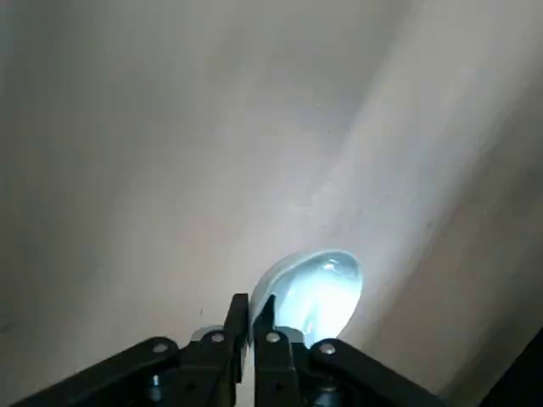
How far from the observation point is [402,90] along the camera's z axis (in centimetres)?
40.7

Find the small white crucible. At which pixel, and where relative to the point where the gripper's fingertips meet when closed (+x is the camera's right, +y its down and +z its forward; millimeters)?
(316,286), offset (28, -15, -5)

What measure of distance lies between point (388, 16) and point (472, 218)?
0.398 metres

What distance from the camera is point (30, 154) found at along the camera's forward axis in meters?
0.279

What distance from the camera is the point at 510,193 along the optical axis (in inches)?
23.75

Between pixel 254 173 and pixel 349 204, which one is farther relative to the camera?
pixel 349 204

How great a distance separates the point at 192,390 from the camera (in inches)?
3.09

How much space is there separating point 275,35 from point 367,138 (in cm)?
17.3

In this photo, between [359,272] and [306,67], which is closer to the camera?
[359,272]

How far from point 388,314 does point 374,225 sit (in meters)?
0.217

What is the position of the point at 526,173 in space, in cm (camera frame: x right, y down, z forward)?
(46.4, -6.4, 59.7)

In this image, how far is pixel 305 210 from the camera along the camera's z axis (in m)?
0.426

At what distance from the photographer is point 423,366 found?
2.512 ft

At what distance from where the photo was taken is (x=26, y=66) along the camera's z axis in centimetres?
25.4

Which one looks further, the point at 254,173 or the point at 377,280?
the point at 377,280

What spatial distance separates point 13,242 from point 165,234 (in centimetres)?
13.6

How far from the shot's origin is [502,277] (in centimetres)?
73.5

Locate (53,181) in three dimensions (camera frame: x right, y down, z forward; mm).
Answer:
(-198, -25, 295)
